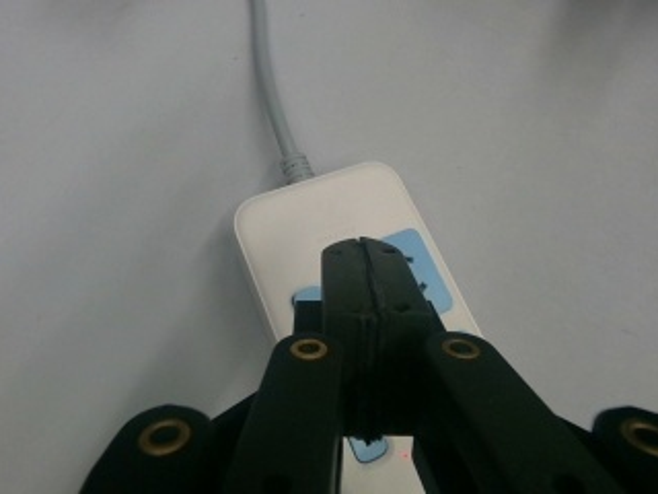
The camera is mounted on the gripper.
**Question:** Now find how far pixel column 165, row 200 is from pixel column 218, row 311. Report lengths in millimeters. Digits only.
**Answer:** 56

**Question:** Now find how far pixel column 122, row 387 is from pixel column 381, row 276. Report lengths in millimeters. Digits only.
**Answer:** 128

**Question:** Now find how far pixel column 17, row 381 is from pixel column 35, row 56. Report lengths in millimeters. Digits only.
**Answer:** 154

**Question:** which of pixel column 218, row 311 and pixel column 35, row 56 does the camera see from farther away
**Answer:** pixel column 35, row 56

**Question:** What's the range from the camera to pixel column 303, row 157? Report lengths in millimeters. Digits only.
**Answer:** 194

